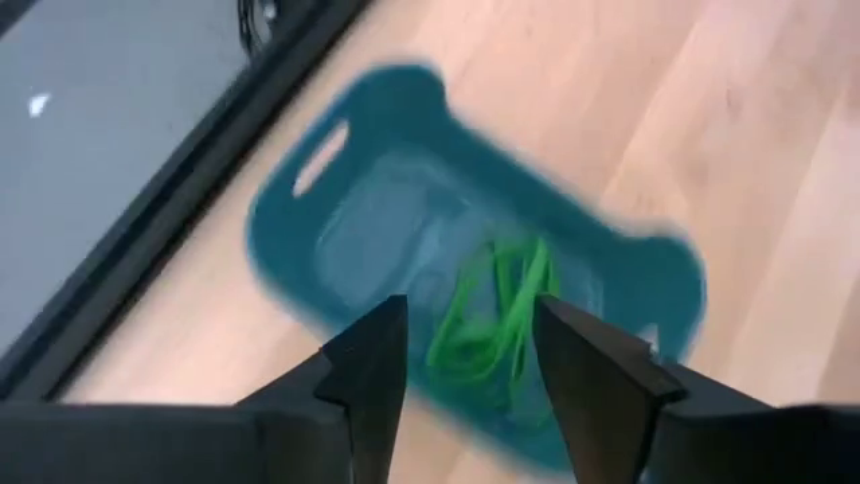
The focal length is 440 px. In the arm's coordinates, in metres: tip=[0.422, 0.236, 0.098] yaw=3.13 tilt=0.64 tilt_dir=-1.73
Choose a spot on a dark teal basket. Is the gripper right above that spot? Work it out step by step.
Dark teal basket: pixel (336, 200)
Going straight down, the gripper lands at: (436, 343)
Gap right in the image: about -0.045 m
Gap up in the image: about 0.060 m
Image right, in the arm's axes = (cos(yaw), sin(yaw)) = (cos(3.13), sin(3.13)) = (-1.000, 0.012)
Image up, in the arm's axes = (-sin(yaw), cos(yaw)) = (-0.012, -1.000)
Move = gap right * image right + gap up * image up = -0.045 * (-1.000, 0.012) + 0.060 * (-0.012, -1.000) = (0.044, -0.061) m
New position = tip + move = (0.422, 0.236) + (0.044, -0.061) = (0.466, 0.175) m
Length of the move = sqrt(0.044^2 + (-0.061)^2) = 0.075 m
Lined up (within 0.02 m)? 0.075 >= 0.02, so no
